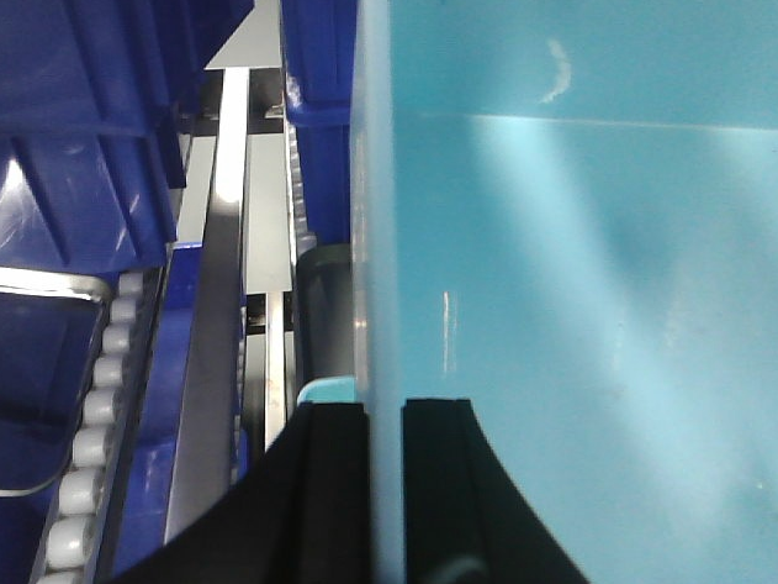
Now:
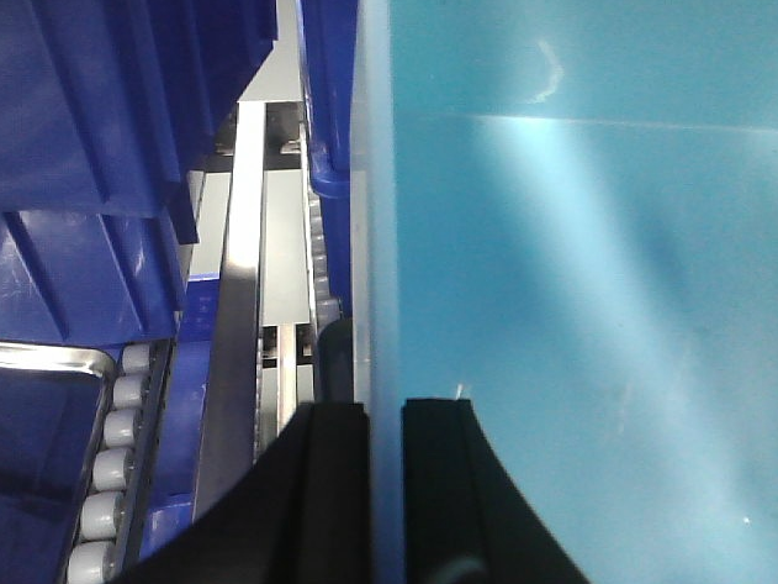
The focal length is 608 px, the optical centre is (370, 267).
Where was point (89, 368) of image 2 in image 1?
[88, 294]
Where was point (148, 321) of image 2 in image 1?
[142, 249]
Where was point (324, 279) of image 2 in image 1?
[303, 219]
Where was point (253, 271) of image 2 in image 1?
[236, 207]
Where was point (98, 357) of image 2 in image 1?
[96, 283]
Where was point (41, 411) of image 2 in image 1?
[44, 329]
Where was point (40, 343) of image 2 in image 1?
[43, 270]
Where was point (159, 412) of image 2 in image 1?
[152, 330]
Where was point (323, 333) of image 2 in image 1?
[301, 260]
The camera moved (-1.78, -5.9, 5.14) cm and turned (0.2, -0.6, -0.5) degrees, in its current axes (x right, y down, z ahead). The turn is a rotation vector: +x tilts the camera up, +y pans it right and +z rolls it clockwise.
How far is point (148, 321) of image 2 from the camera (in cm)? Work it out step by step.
Same point in image 1: (142, 249)
Lens distortion: small
With the camera's turn undone = (142, 249) rotated by (-0.2, 0.6, 0.5) degrees = (149, 249)
Disparity in y = 249 - 321 = -72 px
Pixels from centre = 249 - 267 = -18 px
Depth = (focal length * move down - pixels from centre * move ahead) / disparity = (608 * (-5.9) - (-18) * 5.14) / (-72) = (-3587.2 - (-92.52)) / (-72) = -3494.68 / (-72) = 48.5 cm
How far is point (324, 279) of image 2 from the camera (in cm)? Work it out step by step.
Same point in image 1: (303, 219)
Lens distortion: small
With the camera's turn undone = (303, 219) rotated by (-0.2, 0.6, 0.5) degrees = (310, 221)
Disparity in y = 221 - 279 = -58 px
Pixels from centre = 221 - 267 = -46 px
Depth = (focal length * move down - pixels from centre * move ahead) / disparity = (608 * (-5.9) - (-46) * 5.14) / (-58) = (-3587.2 - (-236.44)) / (-58) = -3350.76 / (-58) = 57.8 cm
